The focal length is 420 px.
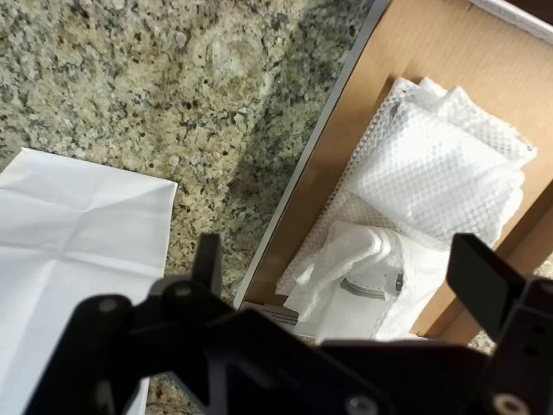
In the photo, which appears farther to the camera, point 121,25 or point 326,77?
point 326,77

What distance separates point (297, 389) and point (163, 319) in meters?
0.050

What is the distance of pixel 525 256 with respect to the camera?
0.545 meters

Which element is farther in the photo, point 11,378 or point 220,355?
point 11,378

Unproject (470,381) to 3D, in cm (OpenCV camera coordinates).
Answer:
(3.9, 3.5, 8.7)

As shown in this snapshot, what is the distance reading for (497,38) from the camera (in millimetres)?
403

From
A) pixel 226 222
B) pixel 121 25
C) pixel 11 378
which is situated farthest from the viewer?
pixel 226 222

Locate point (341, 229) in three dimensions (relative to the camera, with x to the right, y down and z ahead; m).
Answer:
(0.067, 0.023, 0.443)

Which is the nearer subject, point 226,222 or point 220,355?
point 220,355

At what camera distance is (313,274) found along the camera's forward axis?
17.40 inches

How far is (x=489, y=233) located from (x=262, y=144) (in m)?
0.226

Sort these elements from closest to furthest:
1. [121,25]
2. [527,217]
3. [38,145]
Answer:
1. [121,25]
2. [38,145]
3. [527,217]

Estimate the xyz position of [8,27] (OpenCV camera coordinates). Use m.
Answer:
(-0.218, -0.146, 0.335)

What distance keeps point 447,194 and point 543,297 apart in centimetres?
29.2

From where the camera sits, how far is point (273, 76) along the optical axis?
39.0 cm

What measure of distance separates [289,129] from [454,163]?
15.6 cm

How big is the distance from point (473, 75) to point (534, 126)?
3.97 inches

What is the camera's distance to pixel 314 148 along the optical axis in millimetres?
431

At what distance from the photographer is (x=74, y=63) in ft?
1.169

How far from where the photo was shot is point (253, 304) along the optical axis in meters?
0.518

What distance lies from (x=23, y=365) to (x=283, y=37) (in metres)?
0.313

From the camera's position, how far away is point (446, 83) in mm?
418

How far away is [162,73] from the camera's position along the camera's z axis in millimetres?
373
